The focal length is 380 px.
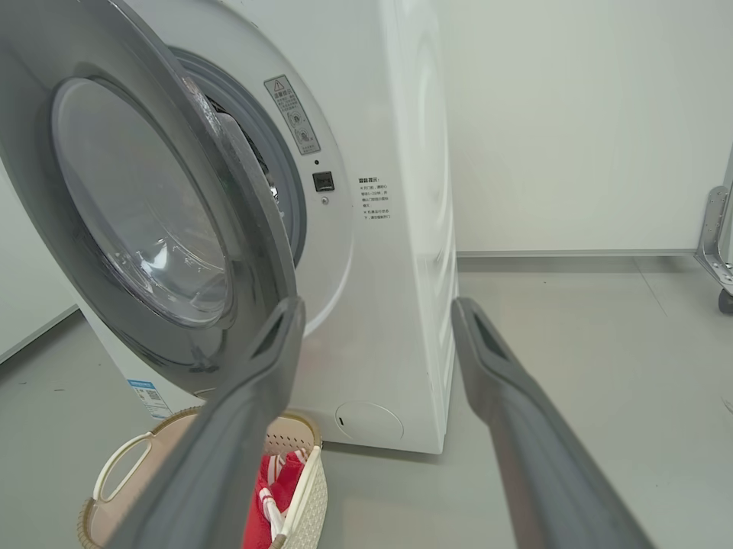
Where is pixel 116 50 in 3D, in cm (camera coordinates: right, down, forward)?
(-15.9, -14.3, 23.0)

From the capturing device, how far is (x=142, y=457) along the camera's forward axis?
0.49m

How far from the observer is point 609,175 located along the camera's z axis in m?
0.77

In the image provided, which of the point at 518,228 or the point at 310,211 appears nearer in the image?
the point at 310,211

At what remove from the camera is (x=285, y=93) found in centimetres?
33.6

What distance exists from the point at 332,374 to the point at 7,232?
39.57 inches

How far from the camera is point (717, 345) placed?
2.155 ft

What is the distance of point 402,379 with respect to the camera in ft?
1.53

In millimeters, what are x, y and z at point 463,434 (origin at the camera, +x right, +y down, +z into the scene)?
(148, 246, 586)

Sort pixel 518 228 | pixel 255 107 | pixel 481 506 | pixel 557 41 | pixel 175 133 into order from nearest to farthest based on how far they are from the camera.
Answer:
pixel 175 133 → pixel 255 107 → pixel 481 506 → pixel 557 41 → pixel 518 228

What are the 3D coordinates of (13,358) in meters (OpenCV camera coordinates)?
(-1.025, 0.245, 1.041)

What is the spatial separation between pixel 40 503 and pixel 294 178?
718mm

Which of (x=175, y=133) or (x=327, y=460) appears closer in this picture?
(x=175, y=133)

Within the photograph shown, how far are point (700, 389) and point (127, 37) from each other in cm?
82.5

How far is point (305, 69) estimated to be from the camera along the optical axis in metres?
0.30

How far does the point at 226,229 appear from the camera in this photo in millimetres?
268

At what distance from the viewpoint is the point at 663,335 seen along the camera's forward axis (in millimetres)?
701

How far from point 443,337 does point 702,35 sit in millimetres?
669

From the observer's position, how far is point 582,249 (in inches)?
34.55

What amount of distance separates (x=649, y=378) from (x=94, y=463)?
3.200 ft

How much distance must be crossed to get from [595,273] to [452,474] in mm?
645

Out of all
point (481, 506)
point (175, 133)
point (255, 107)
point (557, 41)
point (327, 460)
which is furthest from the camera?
point (557, 41)

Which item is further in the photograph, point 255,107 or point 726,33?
point 726,33
